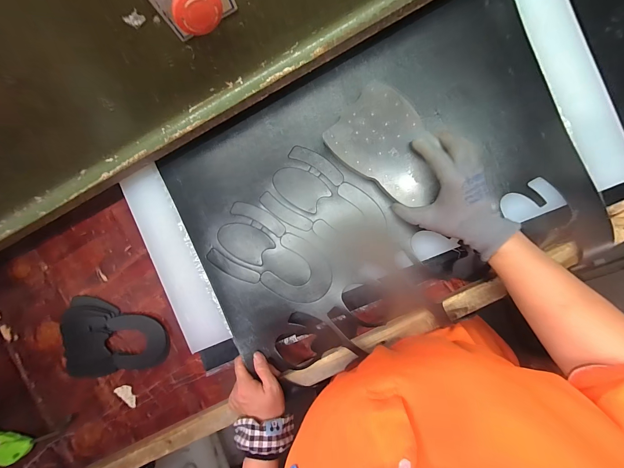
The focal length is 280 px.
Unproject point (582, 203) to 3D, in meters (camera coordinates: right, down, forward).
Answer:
(0.378, -0.043, 0.388)

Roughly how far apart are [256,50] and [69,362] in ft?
1.94

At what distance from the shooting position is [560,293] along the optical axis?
0.30 meters

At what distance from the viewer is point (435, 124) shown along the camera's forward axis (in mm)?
395

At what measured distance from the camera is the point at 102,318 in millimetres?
478

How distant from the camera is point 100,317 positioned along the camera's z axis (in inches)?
18.81

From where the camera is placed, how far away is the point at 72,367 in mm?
486

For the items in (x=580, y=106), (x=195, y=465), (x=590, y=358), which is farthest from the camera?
(x=195, y=465)

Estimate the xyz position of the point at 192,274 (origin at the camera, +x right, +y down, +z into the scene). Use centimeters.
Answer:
(-18.4, 6.3, 42.8)

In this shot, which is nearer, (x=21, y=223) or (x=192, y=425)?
(x=21, y=223)

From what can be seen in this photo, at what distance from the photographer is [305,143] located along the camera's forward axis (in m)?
0.41

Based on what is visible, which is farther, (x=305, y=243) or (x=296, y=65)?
(x=305, y=243)

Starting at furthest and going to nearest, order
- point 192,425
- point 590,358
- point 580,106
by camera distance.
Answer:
point 192,425
point 580,106
point 590,358

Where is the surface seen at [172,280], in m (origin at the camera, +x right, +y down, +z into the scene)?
(-0.218, 0.072, 0.433)

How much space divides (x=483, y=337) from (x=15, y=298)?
0.83 metres

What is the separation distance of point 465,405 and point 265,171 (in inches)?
14.17

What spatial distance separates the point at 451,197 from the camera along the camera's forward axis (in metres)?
0.34

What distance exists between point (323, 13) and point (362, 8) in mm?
57

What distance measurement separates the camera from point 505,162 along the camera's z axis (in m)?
0.39

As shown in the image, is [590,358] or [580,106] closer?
[590,358]

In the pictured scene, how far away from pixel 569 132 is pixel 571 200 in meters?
0.09

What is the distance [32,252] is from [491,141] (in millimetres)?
773

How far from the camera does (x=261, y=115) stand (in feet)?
1.37
